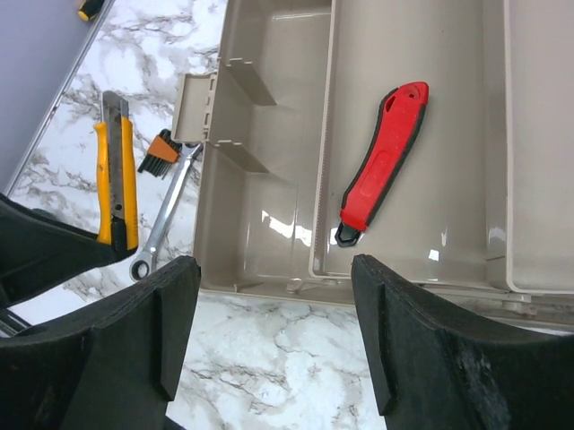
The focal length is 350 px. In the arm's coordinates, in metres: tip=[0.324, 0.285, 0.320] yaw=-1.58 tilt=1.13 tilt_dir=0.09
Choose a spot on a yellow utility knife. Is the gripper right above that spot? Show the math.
Yellow utility knife: pixel (117, 165)
Spot straight below the gripper: (319, 282)
Gap right in the picture ≈ -0.156 m
Gap up in the picture ≈ 0.095 m
Picture right, in the arm's axes = (cos(yaw), sin(yaw)) = (cos(-1.58), sin(-1.58)) = (-0.009, -1.000)
Picture up, in the arm's axes = (-sin(yaw), cos(yaw)) = (1.000, -0.009)
Move = gap right * picture right + gap up * picture up = -0.156 * (-0.009, -1.000) + 0.095 * (1.000, -0.009) = (0.096, 0.155) m
Goal = tip + move = (0.324, 0.285) + (0.096, 0.155) = (0.420, 0.440) m
Length of the move = sqrt(0.096^2 + 0.155^2) = 0.182 m
Lined up (within 0.02 m)? 0.182 >= 0.02, so no
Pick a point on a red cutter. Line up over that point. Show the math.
Red cutter: pixel (401, 111)
Spot straight below the gripper: (319, 282)
Gap right in the picture ≈ 0.075 m
Gap up in the picture ≈ 0.144 m
Picture right, in the arm's axes = (cos(yaw), sin(yaw)) = (cos(-1.58), sin(-1.58)) = (-0.009, -1.000)
Picture up, in the arm's axes = (-sin(yaw), cos(yaw)) = (1.000, -0.009)
Move = gap right * picture right + gap up * picture up = 0.075 * (-0.009, -1.000) + 0.144 * (1.000, -0.009) = (0.143, -0.076) m
Goal = tip + move = (0.324, 0.285) + (0.143, -0.076) = (0.467, 0.209) m
Length of the move = sqrt(0.143^2 + (-0.076)^2) = 0.162 m
Lined up already (within 0.02 m)? 0.162 >= 0.02, so no
